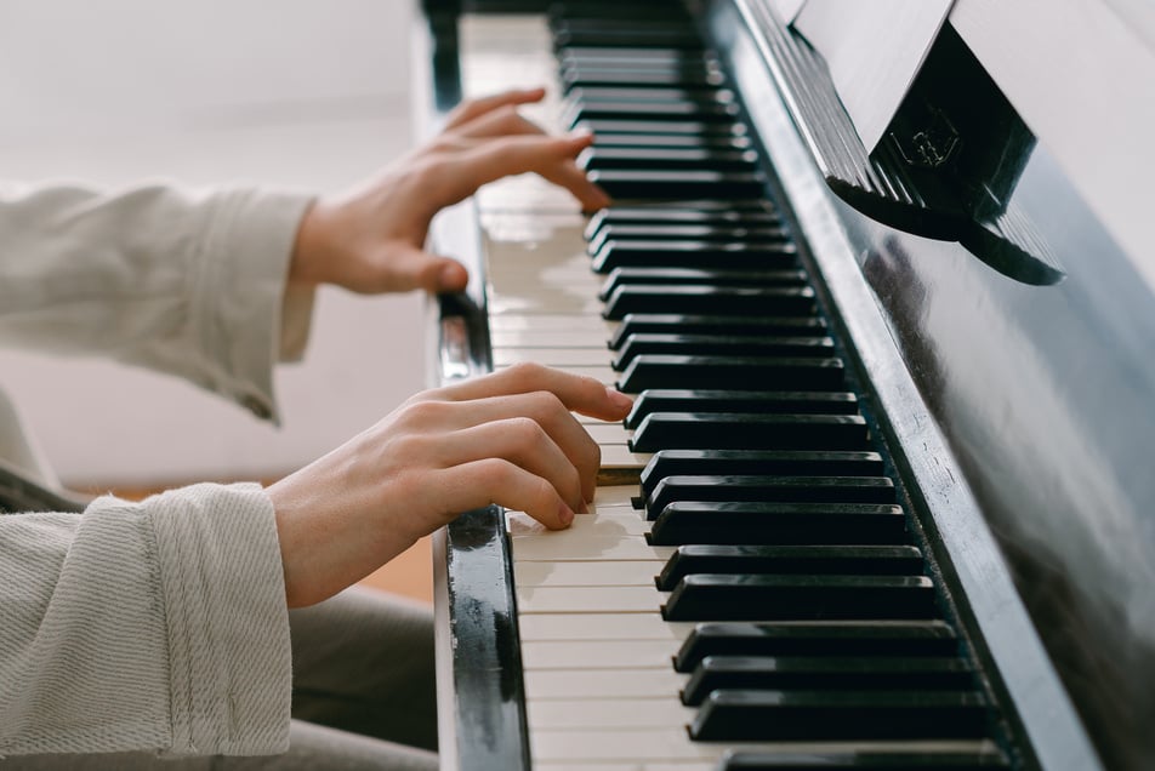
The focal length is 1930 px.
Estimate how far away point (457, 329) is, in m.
0.787
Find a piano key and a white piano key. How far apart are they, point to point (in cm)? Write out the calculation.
Piano key: pixel (825, 673), depth ≈ 59.0 cm
White piano key: pixel (604, 628), depth ≈ 61.5 cm
Gap across the image ≈ 6.8 cm
Depth gap = 61.5 - 59.0 = 2.5 cm
Straight-line distance = √(gap across the image² + depth gap²) = √(6.8² + 2.5²) = 7.2 cm
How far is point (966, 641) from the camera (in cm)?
60.9
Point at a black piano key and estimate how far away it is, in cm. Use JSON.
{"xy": [838, 715], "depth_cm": 57.9}
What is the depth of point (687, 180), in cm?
86.9
